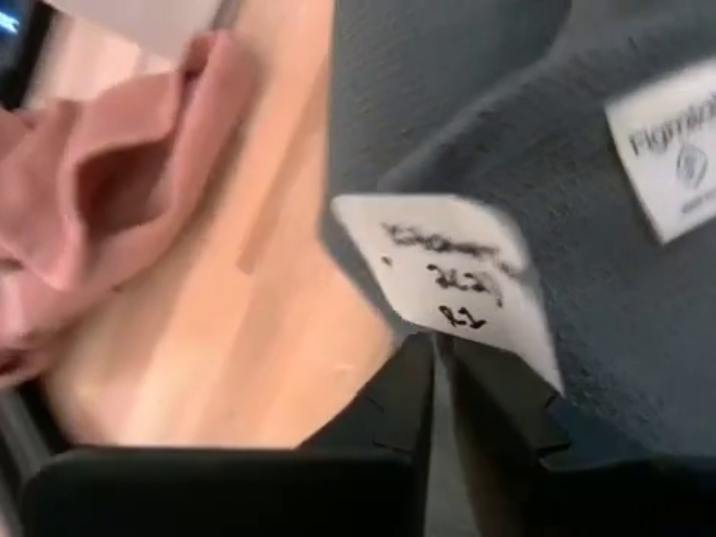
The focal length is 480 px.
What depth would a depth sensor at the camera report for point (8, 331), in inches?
11.4 inches
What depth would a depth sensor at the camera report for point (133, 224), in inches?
10.5 inches
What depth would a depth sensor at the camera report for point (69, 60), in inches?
14.6 inches
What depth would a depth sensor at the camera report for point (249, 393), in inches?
10.2 inches
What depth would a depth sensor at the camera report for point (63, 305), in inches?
11.1 inches
